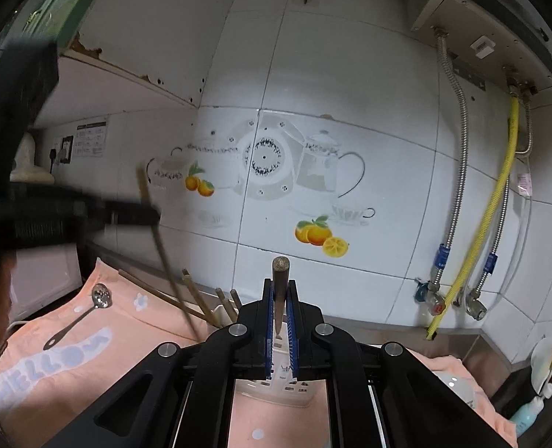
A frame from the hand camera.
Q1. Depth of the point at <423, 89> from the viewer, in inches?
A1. Approximately 11.9 inches.

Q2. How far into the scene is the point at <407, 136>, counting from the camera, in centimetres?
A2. Approximately 32.9 centimetres.

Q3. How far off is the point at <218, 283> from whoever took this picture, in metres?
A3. Approximately 0.441 metres.

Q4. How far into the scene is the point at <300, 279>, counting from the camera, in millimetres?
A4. Approximately 411 millimetres.

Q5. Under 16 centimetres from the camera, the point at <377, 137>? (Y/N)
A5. N.

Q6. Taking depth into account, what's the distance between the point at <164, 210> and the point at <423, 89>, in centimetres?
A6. Approximately 57.1 centimetres.

